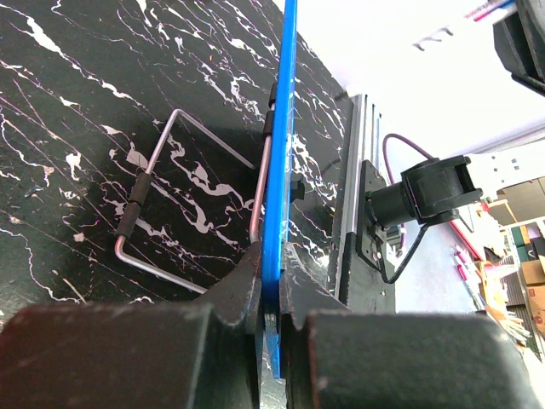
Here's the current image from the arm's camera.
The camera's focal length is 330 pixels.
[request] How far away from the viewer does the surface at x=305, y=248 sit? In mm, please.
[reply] Looks like 395 mm.
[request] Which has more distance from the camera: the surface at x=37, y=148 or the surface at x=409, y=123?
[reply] The surface at x=409, y=123.
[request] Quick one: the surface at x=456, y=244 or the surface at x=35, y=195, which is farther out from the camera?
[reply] The surface at x=456, y=244, it's more distant.
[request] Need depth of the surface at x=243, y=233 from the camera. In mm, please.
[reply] Roughly 330 mm from the viewpoint.
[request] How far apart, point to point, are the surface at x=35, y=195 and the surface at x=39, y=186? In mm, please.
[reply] Roughly 7 mm in a straight line.
